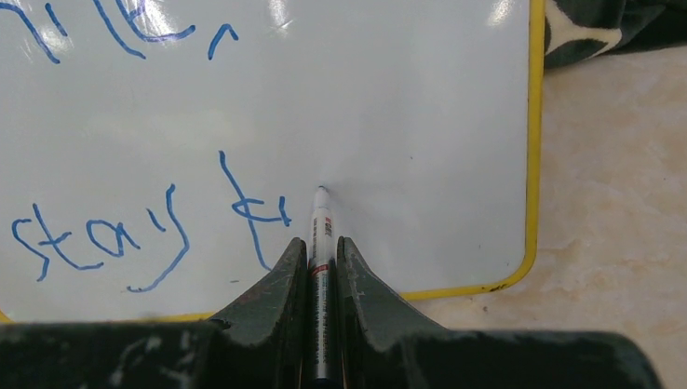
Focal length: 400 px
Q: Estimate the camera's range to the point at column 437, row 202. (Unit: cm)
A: Estimated at 21.4 cm.
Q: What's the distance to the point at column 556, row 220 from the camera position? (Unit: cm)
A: Looks like 27.8 cm.
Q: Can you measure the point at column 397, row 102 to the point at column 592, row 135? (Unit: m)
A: 0.195 m
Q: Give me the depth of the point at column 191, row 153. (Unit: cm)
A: The depth is 21.1 cm.
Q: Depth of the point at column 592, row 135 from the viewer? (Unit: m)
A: Approximately 0.302 m.
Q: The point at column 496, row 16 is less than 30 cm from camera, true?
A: Yep.
